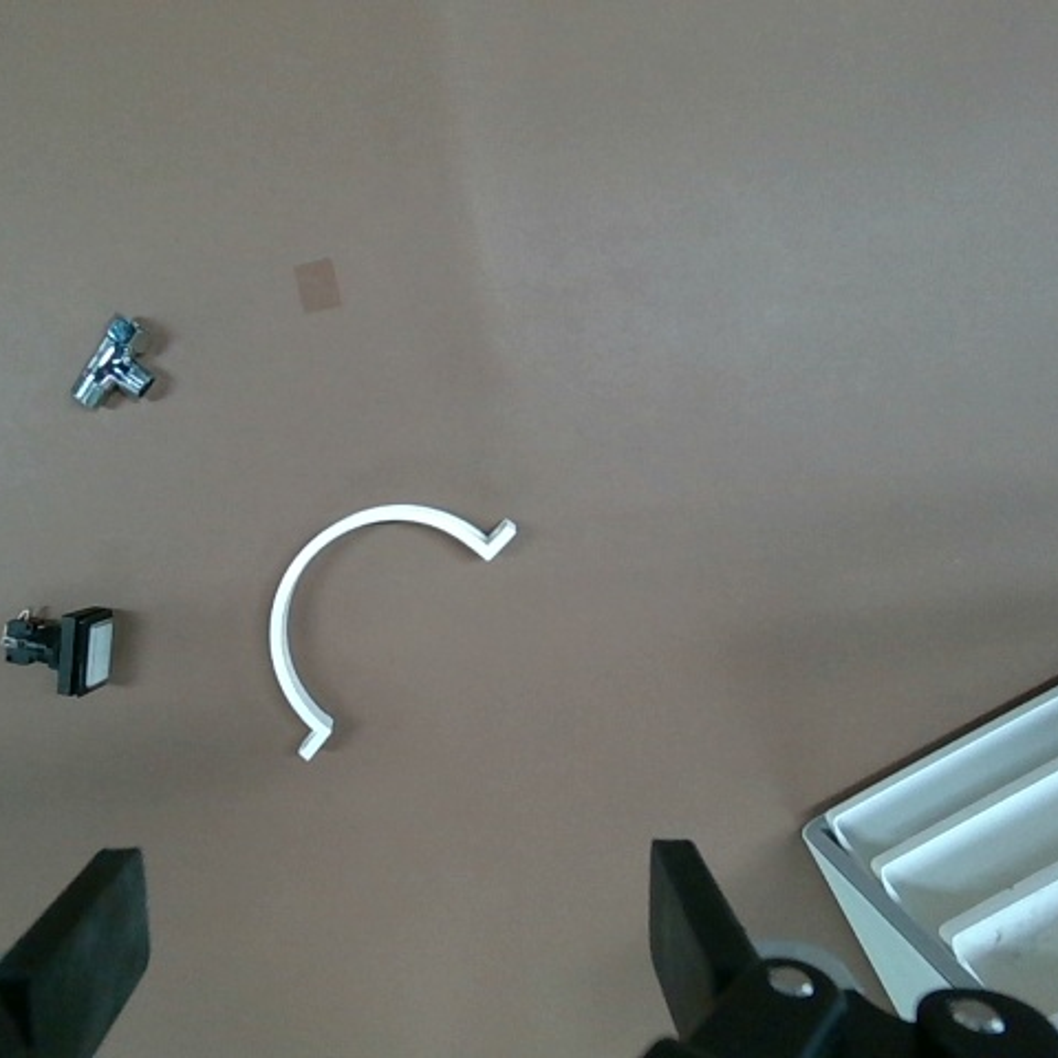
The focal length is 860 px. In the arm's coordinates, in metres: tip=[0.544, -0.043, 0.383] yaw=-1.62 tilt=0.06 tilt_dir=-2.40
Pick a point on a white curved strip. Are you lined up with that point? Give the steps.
White curved strip: at (486, 545)
Spot straight below the gripper: (414, 556)
Error right in the picture: about 0.045 m
Error up in the picture: about 0.008 m
Picture right, in the arm's axes = (cos(yaw), sin(yaw)) = (cos(-1.62), sin(-1.62)) = (-0.049, -0.999)
Picture up, in the arm's axes = (-sin(yaw), cos(yaw)) = (0.999, -0.049)
Move = error right * picture right + error up * picture up = 0.045 * (-0.049, -0.999) + 0.008 * (0.999, -0.049) = (0.006, -0.045) m
Goal = tip + move = (0.544, -0.043) + (0.006, -0.045) = (0.550, -0.088) m
Length of the move = sqrt(0.006^2 + (-0.045)^2) = 0.045 m
Lined up (within 0.02 m)? 0.045 >= 0.02, so no
